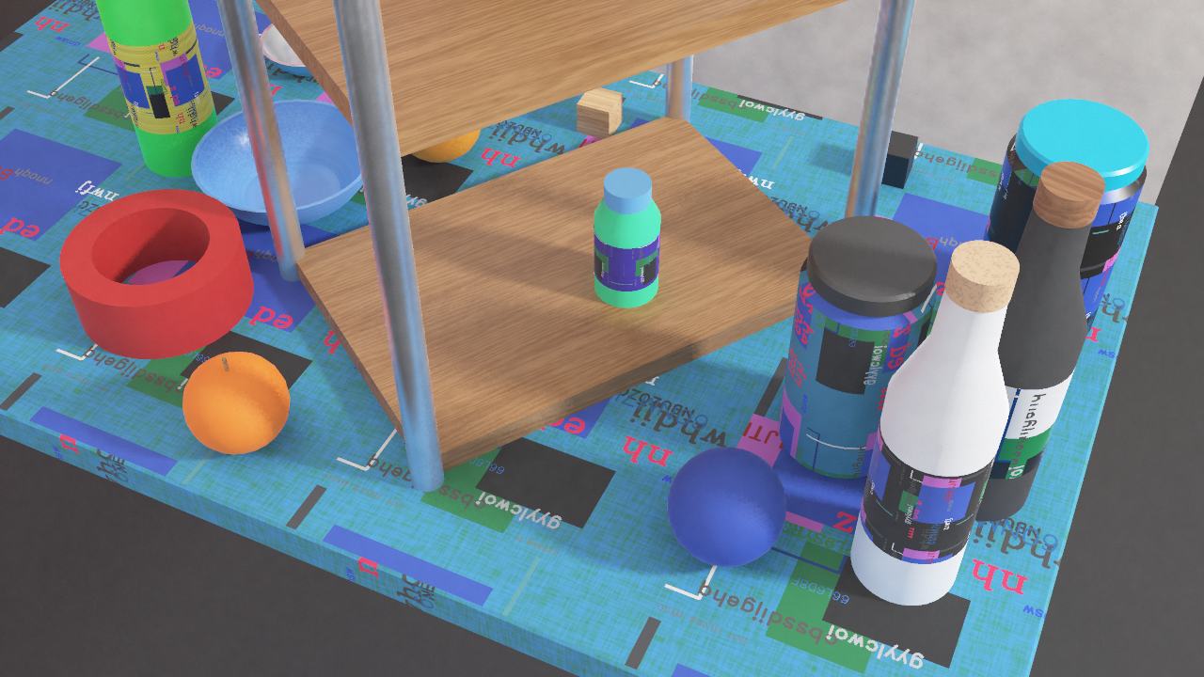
> If I drew a straight line from the bottle located at column 626, row 240 to the block located at column 599, row 113, how long would it be? A rough figure will do.
212 mm
> I want to know how far the jar located at column 852, row 338 is from the point at column 1018, row 136. A rough figure will do.
188 mm
> i need the depth for the block located at column 599, row 113
A rough figure will do.
1029 mm
> Say the depth of the point at column 51, row 204. A rough figure will do.
991 mm
> Depth to the jar located at column 852, row 338, please. A rough figure will do.
722 mm
> Which is farther from the spot the photo was taken from, the point at column 878, row 327 or the point at column 119, row 56?
the point at column 119, row 56
